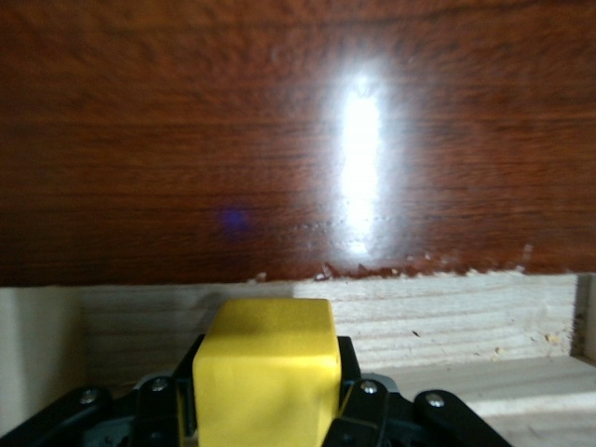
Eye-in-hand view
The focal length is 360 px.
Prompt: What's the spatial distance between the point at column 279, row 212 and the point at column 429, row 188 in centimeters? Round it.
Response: 5 centimetres

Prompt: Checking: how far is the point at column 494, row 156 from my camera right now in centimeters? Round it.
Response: 12 centimetres

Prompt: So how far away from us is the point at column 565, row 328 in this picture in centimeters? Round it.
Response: 23 centimetres

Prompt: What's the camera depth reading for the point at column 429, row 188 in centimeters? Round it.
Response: 12 centimetres

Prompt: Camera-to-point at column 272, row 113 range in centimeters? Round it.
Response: 11 centimetres

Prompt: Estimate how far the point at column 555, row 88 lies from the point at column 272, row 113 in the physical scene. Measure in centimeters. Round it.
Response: 10 centimetres

